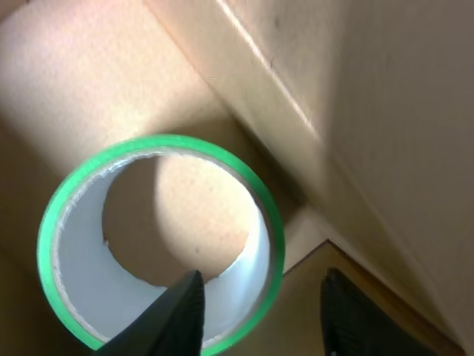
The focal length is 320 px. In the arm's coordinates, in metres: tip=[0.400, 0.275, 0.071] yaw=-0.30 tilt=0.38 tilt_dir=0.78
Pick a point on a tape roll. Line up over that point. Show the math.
Tape roll: at (98, 296)
Going straight down, the gripper lands at: (234, 228)
Offset right in the picture ≈ -0.059 m
Offset up in the picture ≈ -0.018 m
Picture right, in the arm's axes = (cos(yaw), sin(yaw)) = (cos(-0.30), sin(-0.30)) = (0.955, -0.296)
Picture up, in the arm's axes = (-sin(yaw), cos(yaw)) = (0.296, 0.955)
Move = offset right * picture right + offset up * picture up = -0.059 * (0.955, -0.296) + (-0.018) * (0.296, 0.955) = (-0.062, 0.000) m
Target = tip + move = (0.400, 0.275) + (-0.062, 0.000) = (0.338, 0.275) m
Distance to move = sqrt((-0.062)^2 + 0.000^2) = 0.062 m
Lined up before moving (within 0.02 m)? 0.062 >= 0.02, so no
